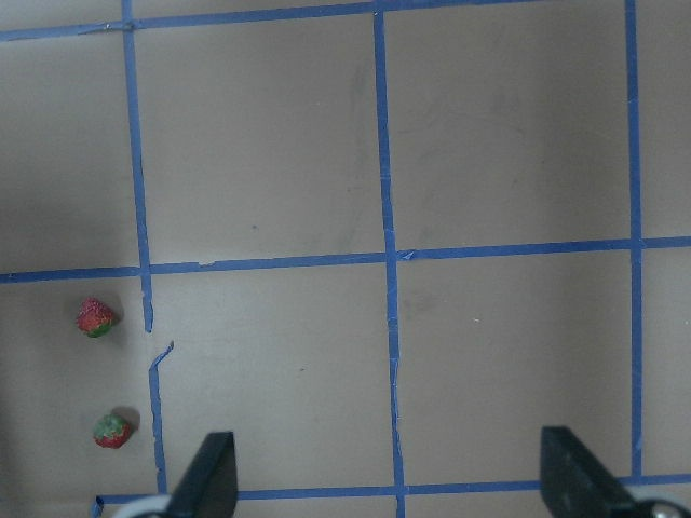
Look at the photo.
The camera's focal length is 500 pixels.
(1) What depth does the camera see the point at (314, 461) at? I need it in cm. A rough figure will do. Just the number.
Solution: 51
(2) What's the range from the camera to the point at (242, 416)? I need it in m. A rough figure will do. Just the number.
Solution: 0.51
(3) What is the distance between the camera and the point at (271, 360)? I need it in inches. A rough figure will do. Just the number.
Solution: 20
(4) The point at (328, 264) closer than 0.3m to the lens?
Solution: No
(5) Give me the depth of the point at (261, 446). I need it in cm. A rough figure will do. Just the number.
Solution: 51
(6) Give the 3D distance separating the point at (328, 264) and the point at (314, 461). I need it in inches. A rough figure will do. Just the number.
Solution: 8
